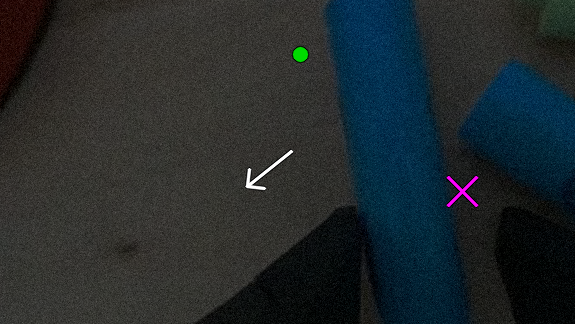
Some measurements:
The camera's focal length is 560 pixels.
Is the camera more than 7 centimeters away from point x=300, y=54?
Yes.
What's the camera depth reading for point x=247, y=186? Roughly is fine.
13 centimeters.
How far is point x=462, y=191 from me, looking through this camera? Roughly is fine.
11 centimeters.
